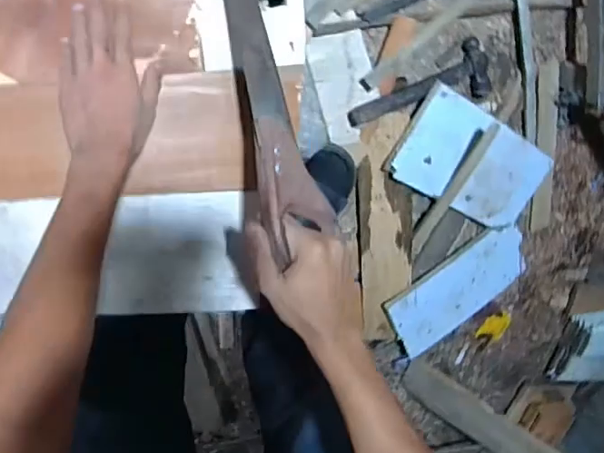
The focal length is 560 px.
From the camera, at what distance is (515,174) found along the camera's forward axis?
107.8 cm

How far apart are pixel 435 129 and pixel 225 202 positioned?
49.6 centimetres

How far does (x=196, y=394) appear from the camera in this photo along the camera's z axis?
47.83 inches

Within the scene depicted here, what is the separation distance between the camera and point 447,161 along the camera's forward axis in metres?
0.985

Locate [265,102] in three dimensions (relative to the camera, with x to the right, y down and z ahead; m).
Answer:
(-0.032, -0.111, 0.498)

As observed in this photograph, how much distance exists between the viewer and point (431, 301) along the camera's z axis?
112.8 centimetres

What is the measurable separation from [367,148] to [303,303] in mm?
563

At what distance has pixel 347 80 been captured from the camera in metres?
0.922

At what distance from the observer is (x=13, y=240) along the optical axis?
54.4 centimetres

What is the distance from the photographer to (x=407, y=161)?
3.188 feet

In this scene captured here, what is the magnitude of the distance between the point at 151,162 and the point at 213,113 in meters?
0.087

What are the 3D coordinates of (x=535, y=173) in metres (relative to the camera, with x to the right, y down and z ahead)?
(0.495, -0.086, 1.099)

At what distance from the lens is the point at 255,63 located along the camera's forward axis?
50.2cm

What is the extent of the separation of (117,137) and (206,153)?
143 millimetres

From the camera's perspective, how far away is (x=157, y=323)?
2.638 feet

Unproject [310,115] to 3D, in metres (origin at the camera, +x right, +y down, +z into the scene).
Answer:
(0.017, -0.185, 0.938)
